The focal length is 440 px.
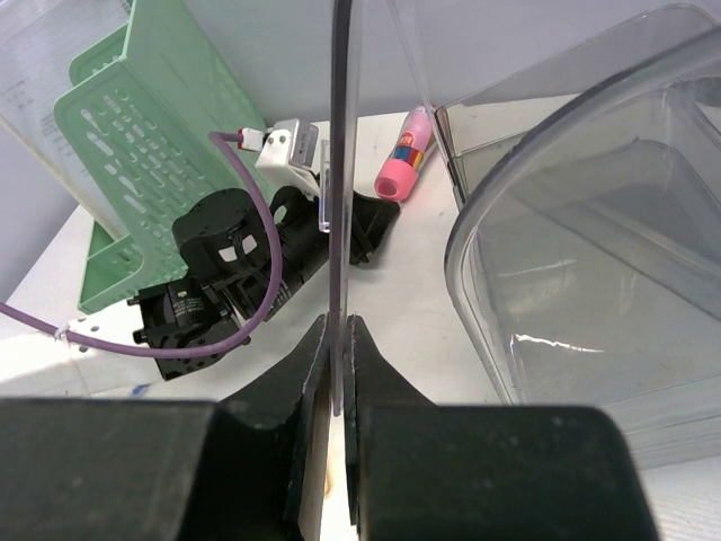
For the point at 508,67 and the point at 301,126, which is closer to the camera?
the point at 301,126

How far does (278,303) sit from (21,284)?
0.68 meters

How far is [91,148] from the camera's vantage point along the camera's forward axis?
38.5 cm

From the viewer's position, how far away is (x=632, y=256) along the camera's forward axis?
0.38m

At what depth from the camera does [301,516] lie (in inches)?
2.69

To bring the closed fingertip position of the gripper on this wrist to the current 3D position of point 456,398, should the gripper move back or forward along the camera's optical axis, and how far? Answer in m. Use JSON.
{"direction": "forward", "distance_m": 0.222}

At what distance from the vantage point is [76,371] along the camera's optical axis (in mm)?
341

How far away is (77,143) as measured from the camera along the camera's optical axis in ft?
1.25

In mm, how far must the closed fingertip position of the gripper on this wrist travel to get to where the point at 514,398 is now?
255

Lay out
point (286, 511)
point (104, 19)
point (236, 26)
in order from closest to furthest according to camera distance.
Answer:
point (286, 511) < point (104, 19) < point (236, 26)

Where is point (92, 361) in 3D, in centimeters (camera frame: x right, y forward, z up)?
(-20.9, 34.1, -6.6)

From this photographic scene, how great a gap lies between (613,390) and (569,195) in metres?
0.19

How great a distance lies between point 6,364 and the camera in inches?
13.04

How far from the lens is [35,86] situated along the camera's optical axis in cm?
48.4

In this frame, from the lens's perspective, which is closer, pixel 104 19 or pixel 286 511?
pixel 286 511

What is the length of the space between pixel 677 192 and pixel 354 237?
11.49 inches

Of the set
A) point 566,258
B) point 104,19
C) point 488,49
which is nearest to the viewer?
point 566,258

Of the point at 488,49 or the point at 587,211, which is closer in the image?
the point at 587,211

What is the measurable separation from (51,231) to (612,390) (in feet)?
3.24

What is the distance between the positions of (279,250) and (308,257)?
5.2 cm

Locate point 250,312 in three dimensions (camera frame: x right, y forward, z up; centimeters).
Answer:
(-8.9, 35.8, -2.9)

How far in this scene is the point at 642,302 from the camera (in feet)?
1.16

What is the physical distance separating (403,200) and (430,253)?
0.235 feet

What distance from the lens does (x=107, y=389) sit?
359 mm

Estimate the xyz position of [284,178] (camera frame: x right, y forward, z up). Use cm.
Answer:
(-6.7, 38.5, 8.6)

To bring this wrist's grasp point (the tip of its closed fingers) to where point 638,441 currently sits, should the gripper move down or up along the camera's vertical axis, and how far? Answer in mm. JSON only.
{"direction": "down", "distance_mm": 98}

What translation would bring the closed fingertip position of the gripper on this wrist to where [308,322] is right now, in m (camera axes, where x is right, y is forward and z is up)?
(-0.051, 0.331, -0.033)
